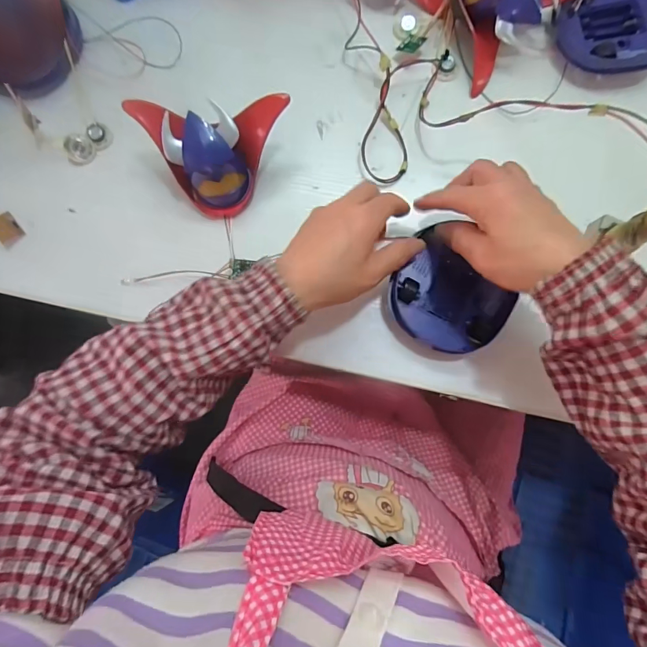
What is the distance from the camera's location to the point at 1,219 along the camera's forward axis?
0.378 meters

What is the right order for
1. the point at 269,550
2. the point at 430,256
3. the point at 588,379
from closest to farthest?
the point at 269,550 < the point at 588,379 < the point at 430,256

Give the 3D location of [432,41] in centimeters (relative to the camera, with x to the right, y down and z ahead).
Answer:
(10.7, -27.7, 40.3)

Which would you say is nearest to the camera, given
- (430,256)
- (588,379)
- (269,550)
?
(269,550)

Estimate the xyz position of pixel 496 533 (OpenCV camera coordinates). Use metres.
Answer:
(0.202, 0.244, 0.477)

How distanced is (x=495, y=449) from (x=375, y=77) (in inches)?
18.20

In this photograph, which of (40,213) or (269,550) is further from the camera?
(40,213)

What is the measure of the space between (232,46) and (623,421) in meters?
0.455

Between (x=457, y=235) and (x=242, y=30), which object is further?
(x=242, y=30)

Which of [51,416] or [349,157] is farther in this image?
[349,157]

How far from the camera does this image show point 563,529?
67.1 centimetres

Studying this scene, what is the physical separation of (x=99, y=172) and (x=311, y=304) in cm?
28.1

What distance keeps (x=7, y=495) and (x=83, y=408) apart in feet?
0.195

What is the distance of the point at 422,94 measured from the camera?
1.312ft

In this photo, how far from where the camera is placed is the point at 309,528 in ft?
0.934

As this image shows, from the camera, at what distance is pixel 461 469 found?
51.0 centimetres

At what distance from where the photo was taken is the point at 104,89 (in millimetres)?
404

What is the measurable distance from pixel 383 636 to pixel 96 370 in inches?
9.39

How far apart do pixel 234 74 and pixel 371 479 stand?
412 millimetres

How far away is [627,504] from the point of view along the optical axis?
0.885 ft

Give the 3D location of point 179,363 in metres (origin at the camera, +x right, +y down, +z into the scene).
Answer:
(-0.095, 0.026, 0.269)

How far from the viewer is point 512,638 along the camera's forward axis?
0.224m

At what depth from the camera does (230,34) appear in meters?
0.405
